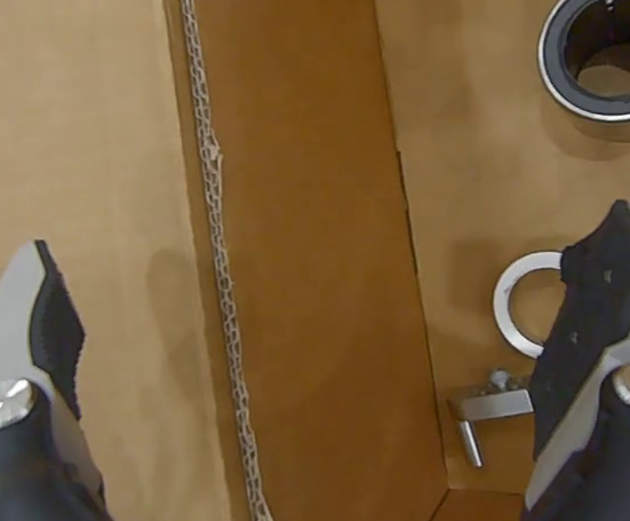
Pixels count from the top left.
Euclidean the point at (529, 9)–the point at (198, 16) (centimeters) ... 16.7
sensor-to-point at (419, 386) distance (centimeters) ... 26.9
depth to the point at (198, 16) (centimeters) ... 15.8
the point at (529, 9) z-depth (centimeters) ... 24.3
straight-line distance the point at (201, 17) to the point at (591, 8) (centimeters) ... 13.9
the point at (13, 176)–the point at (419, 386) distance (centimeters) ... 19.6
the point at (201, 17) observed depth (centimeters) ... 15.9
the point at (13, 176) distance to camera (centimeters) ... 15.7
